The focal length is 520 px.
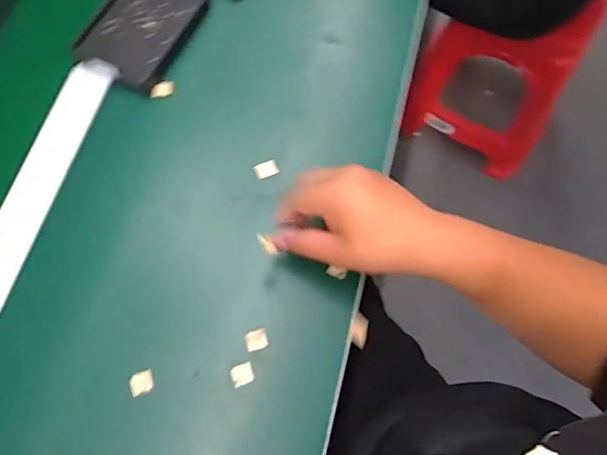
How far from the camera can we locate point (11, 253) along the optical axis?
463 mm

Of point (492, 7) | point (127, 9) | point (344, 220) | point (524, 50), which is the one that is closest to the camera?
point (344, 220)

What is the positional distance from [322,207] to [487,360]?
1.544ft

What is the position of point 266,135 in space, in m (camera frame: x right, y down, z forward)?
(-0.038, -0.093, 0.526)

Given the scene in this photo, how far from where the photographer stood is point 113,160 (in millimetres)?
489

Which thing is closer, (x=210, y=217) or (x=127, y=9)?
(x=210, y=217)

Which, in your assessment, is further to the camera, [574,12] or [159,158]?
[574,12]

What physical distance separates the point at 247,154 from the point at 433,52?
849 millimetres

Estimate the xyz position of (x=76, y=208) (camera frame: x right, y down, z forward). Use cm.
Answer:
(-20.4, -1.7, 46.4)

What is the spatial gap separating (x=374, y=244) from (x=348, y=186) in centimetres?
5.0

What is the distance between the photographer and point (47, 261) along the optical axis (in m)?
0.443

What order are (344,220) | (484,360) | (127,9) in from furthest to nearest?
1. (484,360)
2. (127,9)
3. (344,220)

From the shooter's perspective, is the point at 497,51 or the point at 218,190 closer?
the point at 218,190

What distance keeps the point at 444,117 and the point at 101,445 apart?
1092 mm

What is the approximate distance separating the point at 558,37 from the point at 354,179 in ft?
2.698

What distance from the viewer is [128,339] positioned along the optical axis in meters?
0.443

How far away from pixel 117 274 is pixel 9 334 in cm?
9.5

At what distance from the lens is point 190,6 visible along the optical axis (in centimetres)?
55.9

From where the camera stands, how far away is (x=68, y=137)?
1.672 ft

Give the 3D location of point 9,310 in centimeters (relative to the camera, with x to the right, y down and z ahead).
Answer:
(-24.6, 7.0, 43.2)

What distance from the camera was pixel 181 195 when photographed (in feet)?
1.625

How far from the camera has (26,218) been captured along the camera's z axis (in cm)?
47.4

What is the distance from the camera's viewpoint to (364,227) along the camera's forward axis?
40.1 centimetres
